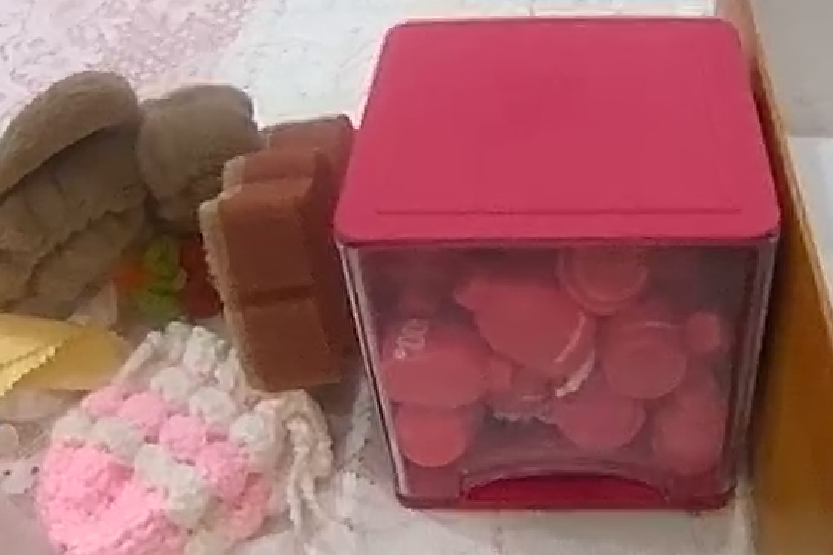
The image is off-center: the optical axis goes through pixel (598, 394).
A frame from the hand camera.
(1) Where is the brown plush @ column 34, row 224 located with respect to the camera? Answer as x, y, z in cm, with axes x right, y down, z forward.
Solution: [-18.1, -5.0, 35.2]
